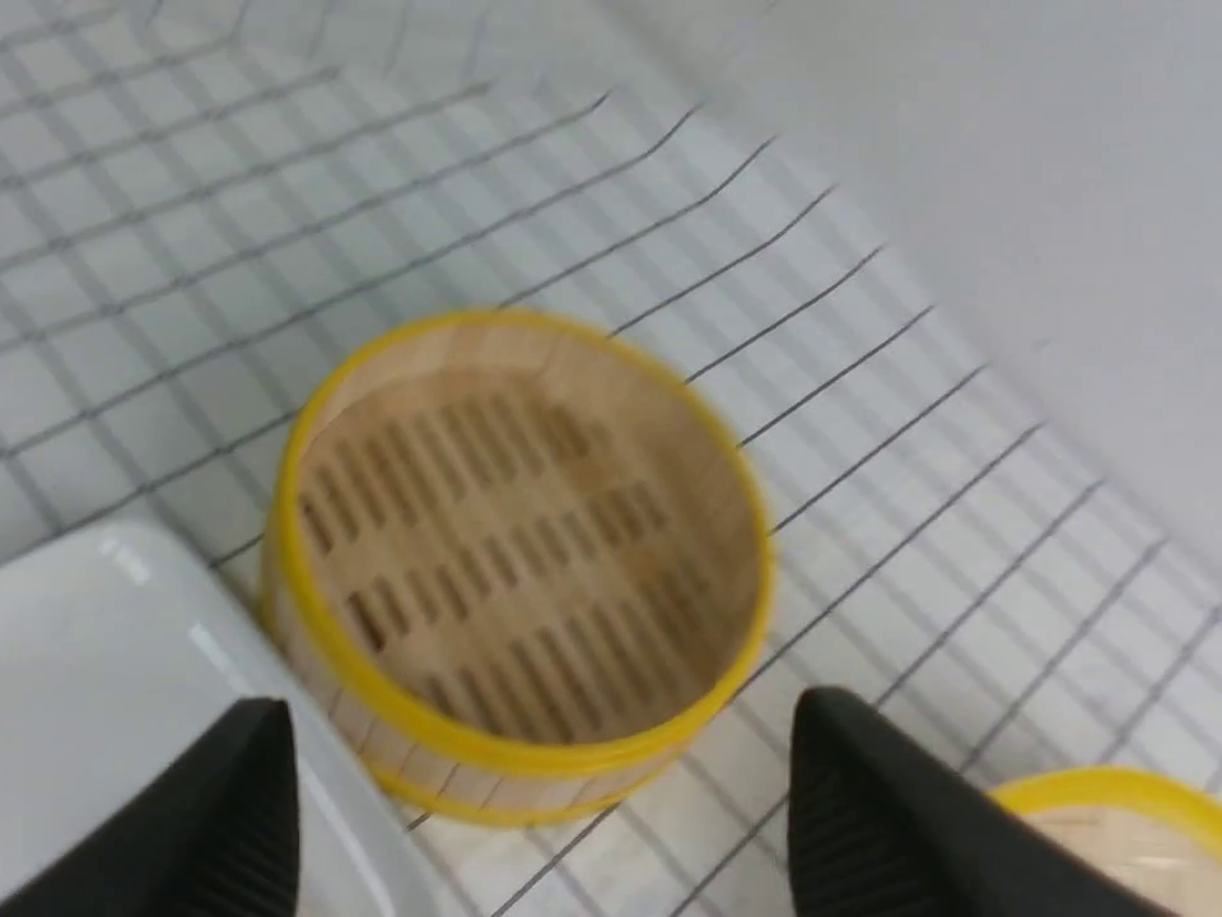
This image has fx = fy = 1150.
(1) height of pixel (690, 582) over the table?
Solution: roughly 2.4 cm
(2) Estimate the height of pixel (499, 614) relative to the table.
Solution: roughly 2.4 cm
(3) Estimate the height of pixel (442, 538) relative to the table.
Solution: roughly 2.3 cm
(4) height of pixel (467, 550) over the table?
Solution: roughly 2.4 cm
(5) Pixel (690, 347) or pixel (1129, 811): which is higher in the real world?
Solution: pixel (1129, 811)
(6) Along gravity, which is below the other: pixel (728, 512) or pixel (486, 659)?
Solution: pixel (486, 659)
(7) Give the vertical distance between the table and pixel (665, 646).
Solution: roughly 2.4 cm
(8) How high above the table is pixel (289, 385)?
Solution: roughly 0.0 cm
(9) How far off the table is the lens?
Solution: roughly 45.9 cm
